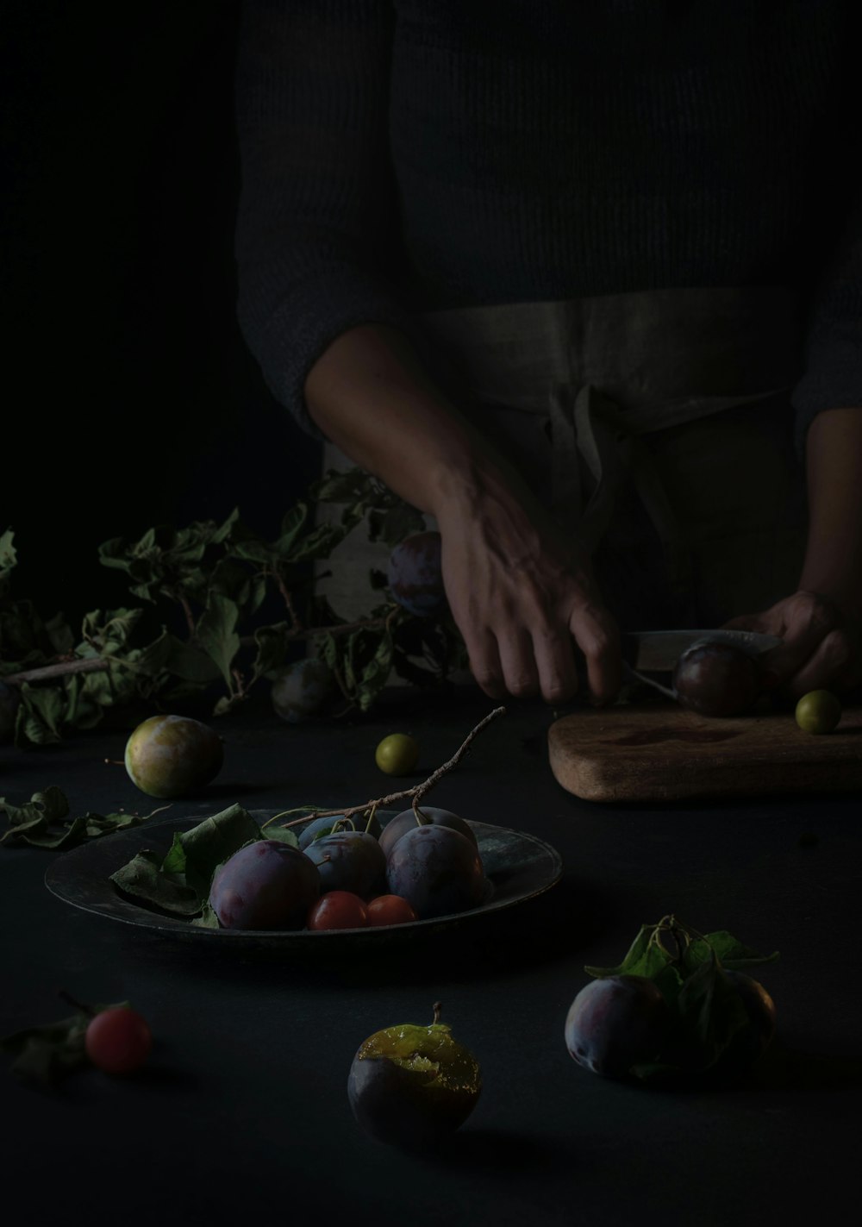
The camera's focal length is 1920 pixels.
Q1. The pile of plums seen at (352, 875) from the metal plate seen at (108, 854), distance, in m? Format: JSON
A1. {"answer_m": 0.123}

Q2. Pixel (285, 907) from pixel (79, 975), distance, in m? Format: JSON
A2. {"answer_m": 0.089}

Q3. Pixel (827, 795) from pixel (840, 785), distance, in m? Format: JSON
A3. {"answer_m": 0.009}

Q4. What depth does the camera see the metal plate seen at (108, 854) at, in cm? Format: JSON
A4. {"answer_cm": 82.3}

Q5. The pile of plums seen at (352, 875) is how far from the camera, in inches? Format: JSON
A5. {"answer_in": 30.0}

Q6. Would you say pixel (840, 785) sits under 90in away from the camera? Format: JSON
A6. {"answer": true}

